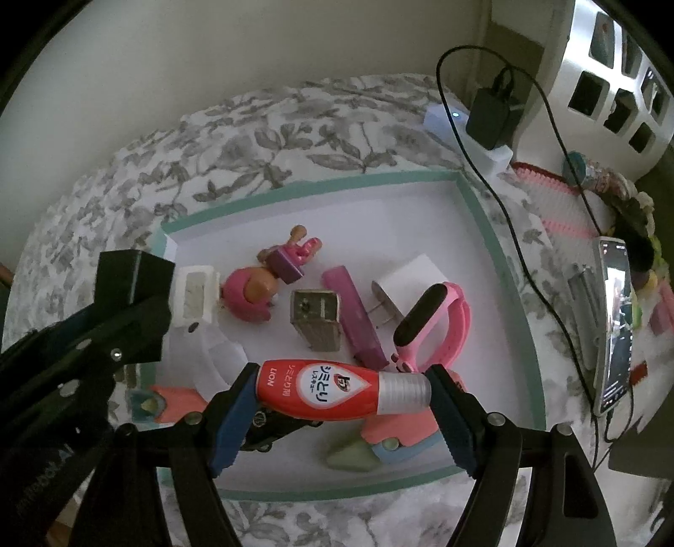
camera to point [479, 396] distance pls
Its depth is about 16.1 centimeters.
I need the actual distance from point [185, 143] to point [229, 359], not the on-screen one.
roughly 35.1 centimeters
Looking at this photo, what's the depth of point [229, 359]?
Somewhere near 16.0 centimeters.
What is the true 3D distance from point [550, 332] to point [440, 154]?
roughly 22.0 centimeters
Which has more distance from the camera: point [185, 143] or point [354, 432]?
Point [185, 143] is further.
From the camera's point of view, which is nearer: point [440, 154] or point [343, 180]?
Looks like point [343, 180].
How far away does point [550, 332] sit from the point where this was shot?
It's roughly 17.4 centimeters from the lens.
